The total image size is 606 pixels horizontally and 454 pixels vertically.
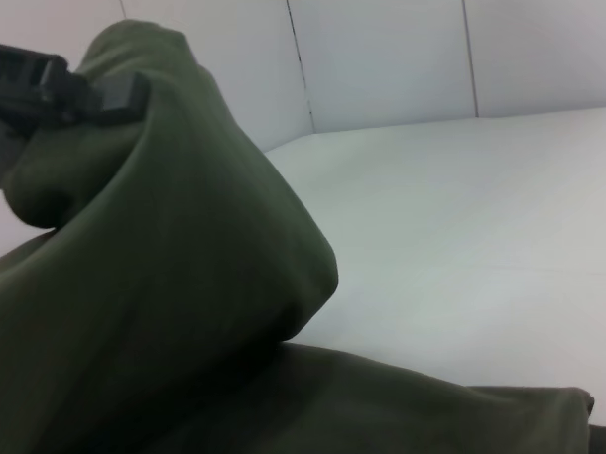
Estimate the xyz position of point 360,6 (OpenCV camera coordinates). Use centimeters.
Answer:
(10.6, -40.7, 111.3)

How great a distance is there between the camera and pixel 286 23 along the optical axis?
1.228m

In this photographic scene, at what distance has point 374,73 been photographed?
3.781ft

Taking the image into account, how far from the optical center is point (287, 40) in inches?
48.64

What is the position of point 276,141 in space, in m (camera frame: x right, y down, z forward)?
(-0.055, -0.178, 1.241)

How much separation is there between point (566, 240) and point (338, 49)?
31.00 inches

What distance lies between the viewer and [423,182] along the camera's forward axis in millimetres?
764

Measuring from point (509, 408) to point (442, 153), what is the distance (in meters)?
0.634

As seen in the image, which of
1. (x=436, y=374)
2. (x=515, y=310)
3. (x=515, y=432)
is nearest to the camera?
(x=515, y=432)

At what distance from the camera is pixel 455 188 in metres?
0.709

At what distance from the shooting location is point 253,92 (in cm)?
118.3

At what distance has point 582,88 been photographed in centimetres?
92.5

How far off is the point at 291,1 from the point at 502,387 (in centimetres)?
106.0

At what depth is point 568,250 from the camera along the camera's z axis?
481 millimetres

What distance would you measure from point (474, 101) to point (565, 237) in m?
0.584

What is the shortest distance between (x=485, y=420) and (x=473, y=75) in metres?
0.839

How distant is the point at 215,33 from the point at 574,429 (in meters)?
0.987

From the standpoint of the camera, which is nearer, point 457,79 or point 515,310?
point 515,310

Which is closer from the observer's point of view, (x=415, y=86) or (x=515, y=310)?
(x=515, y=310)

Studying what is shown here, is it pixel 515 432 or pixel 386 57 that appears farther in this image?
pixel 386 57

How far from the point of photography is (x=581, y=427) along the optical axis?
271 millimetres

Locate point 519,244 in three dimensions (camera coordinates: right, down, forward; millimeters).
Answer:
(184, 15, 513)

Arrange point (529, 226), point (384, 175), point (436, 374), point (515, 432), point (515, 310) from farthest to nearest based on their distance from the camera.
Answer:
1. point (384, 175)
2. point (529, 226)
3. point (515, 310)
4. point (436, 374)
5. point (515, 432)
